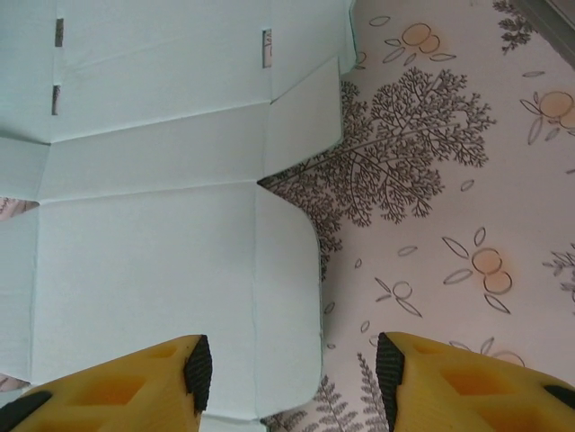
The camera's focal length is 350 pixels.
Of the paper box at pixel 162,225 and the point at 393,17, the lower depth value goes to the point at 393,17.
The point at 441,117 is at a depth of 13.8 cm.
Of the point at 207,242 and the point at 488,84, the shallower in depth is the point at 488,84.
From the viewpoint of this photo, the point at 437,159 is 13.6 cm away.
Between the paper box at pixel 162,225 and the point at 207,242, the distance is 2.9 cm.
The image puts the point at 420,130 at a depth of 14.0 cm.
